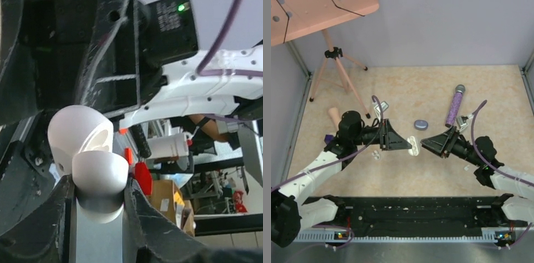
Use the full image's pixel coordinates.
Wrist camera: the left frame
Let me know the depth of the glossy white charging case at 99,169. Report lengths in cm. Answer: 11.8 cm or so.
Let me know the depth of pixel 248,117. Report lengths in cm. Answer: 51.8 cm or so.
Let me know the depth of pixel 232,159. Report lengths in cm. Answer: 460.7 cm or so.
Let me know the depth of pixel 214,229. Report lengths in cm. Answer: 437.8 cm or so.
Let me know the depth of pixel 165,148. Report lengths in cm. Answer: 118.3 cm or so.
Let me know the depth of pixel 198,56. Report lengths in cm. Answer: 40.2 cm or so.
